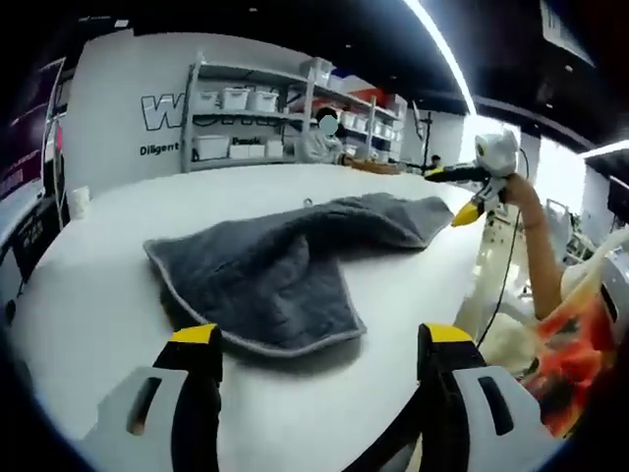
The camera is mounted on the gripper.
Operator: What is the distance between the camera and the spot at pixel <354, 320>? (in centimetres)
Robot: The spot at pixel <354, 320> sits about 17 cm away.
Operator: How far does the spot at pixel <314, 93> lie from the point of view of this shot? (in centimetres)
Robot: About 283 cm from the camera.
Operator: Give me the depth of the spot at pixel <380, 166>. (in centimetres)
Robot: It's 132 cm away.
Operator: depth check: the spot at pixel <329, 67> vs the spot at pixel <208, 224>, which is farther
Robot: The spot at pixel <329, 67> is more distant.
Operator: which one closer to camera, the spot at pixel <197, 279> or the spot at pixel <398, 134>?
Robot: The closer one is the spot at pixel <197, 279>.
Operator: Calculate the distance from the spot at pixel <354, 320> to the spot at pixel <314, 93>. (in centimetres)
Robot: Straight line: 357 cm.
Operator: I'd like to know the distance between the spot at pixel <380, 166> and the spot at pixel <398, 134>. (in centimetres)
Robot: I'd say 381 cm.
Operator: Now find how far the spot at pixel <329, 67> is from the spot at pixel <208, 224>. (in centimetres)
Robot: Best guess: 326 cm.
